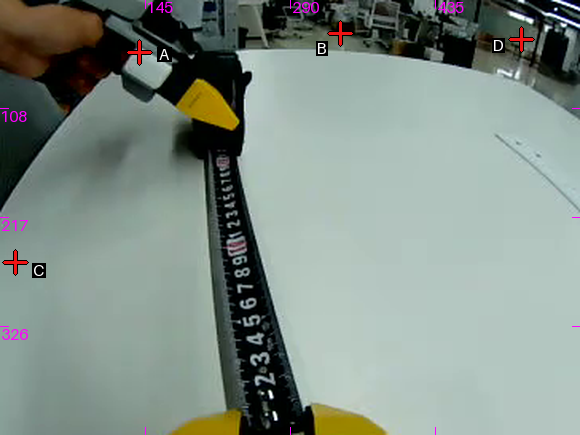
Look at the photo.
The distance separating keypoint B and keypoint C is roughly two hundred thirty-one inches.
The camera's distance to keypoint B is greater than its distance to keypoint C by one hundred ninety-one inches.
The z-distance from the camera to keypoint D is one hundred sixty-six inches.
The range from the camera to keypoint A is eight inches.
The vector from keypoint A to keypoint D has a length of two hundred fifty-six inches.
